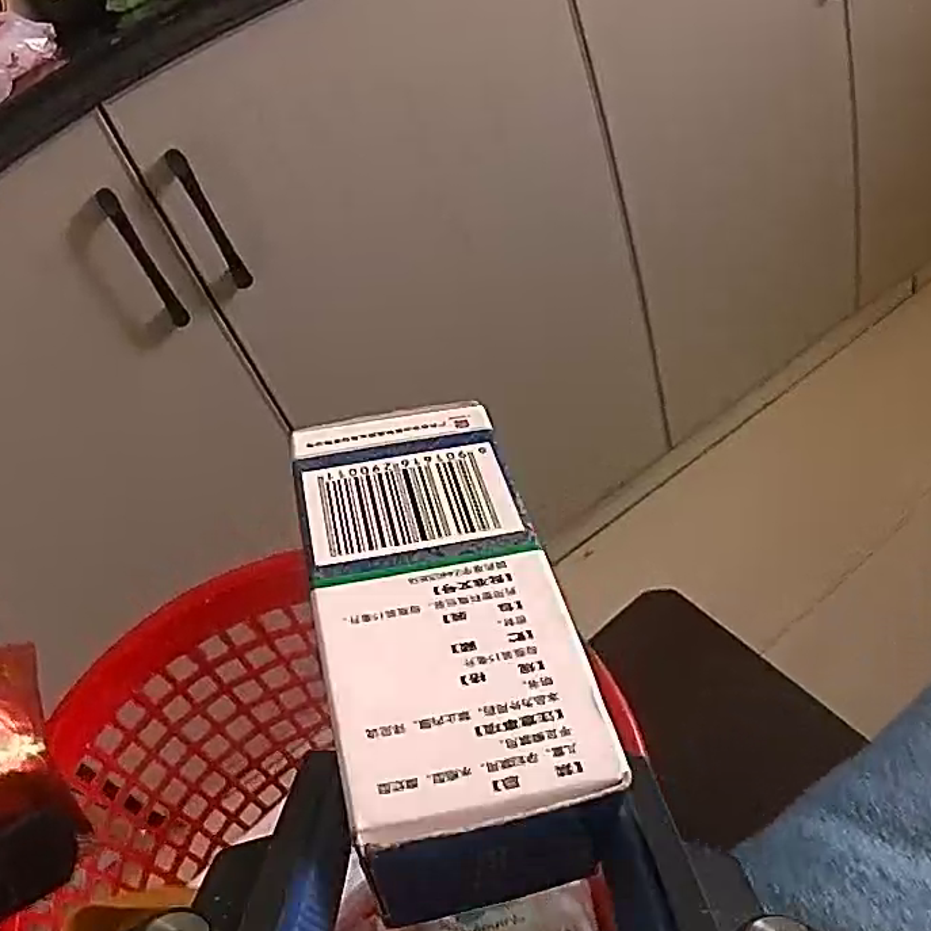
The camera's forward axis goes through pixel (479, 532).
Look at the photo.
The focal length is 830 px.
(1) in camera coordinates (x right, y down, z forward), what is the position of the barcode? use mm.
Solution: (-9, -9, 130)
